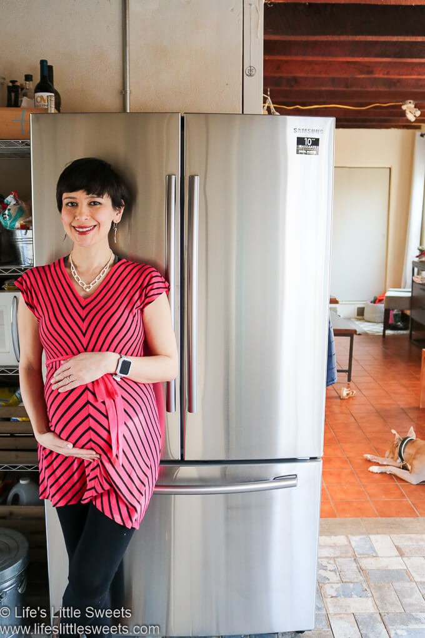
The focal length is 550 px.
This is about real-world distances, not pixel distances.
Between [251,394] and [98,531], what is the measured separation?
64 cm

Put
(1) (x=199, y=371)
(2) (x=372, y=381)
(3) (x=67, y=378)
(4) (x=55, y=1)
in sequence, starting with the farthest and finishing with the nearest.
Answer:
(2) (x=372, y=381) > (4) (x=55, y=1) > (1) (x=199, y=371) > (3) (x=67, y=378)

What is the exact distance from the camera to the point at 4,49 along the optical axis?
219 cm

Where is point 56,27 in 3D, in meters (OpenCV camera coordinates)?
(-0.62, -1.15, 2.16)

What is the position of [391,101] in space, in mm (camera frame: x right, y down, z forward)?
(1929, -2347, 5895)

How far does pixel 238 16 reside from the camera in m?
2.16

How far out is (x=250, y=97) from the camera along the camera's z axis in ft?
7.24

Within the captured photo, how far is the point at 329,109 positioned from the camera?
689cm

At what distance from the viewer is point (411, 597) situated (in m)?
2.25

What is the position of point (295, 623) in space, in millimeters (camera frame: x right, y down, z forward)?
(304, 1106, 1990)

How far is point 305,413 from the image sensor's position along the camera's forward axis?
1.87 metres

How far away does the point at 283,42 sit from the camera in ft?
13.1

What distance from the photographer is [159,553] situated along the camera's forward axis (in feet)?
6.20

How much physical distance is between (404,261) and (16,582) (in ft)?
26.4

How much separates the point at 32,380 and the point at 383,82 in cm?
464

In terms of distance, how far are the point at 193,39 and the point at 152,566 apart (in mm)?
1990

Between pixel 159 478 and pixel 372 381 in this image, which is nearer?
pixel 159 478

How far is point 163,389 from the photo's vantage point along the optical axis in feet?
5.94

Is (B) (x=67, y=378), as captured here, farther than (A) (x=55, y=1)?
No

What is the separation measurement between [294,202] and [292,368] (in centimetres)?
54

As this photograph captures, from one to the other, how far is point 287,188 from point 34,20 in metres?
1.28

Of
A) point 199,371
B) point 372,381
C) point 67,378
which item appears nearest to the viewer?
point 67,378
